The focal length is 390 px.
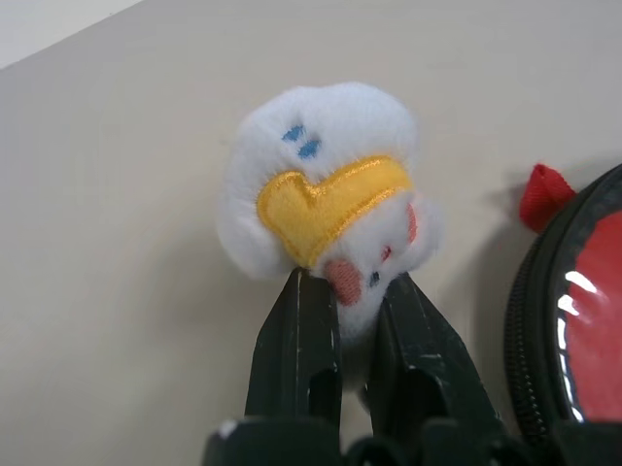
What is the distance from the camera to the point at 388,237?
0.245 feet

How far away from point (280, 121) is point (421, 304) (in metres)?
0.047

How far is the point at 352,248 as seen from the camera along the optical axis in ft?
0.236

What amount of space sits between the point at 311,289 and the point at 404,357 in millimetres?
20

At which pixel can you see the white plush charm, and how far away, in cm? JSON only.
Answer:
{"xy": [326, 199], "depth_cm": 7.6}

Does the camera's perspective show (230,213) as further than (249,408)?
Yes

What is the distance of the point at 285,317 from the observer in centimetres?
6.9

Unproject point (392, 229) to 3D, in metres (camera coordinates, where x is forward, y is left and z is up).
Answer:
(0.075, -0.015, 0.000)

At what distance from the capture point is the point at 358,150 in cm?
8.0

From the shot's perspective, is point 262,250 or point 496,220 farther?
point 496,220

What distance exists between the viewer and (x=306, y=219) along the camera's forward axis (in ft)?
0.250

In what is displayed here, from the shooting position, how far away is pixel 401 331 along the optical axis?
6.6 centimetres

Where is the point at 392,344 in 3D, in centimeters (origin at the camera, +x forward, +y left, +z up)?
(6.5, -1.3, -1.9)

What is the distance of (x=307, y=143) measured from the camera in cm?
7.9

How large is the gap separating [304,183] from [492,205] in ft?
0.404

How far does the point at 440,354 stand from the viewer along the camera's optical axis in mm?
64

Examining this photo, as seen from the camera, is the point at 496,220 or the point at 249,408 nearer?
the point at 249,408

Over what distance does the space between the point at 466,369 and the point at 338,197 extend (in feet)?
0.123
